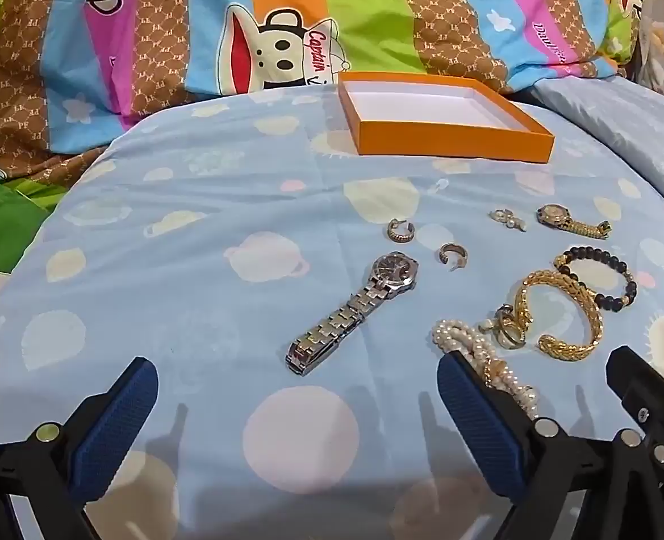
(1) Looking at this photo, what's the depth of point 390,485?
Solution: 0.116 m from the camera.
(2) Report the depth value at point 590,300.
Solution: Approximately 0.168 m.
(3) Let me know the depth of point 251,342.
Solution: Roughly 0.163 m from the viewpoint.
